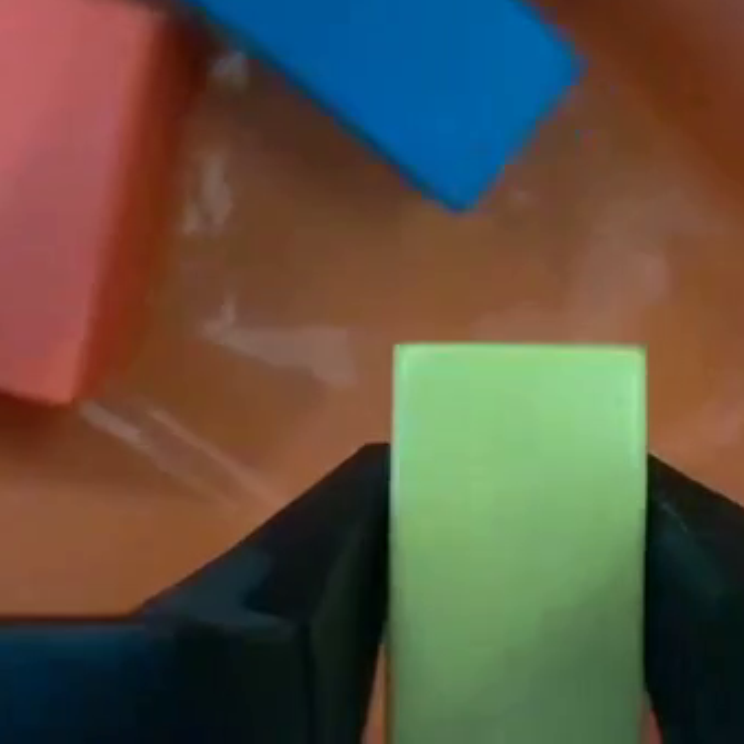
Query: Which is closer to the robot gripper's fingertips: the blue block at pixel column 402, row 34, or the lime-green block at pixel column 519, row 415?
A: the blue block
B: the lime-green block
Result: B
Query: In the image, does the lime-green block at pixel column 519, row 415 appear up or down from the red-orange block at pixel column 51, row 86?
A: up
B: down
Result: B
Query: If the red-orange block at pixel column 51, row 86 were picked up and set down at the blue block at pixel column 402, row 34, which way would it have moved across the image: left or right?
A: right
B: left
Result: A
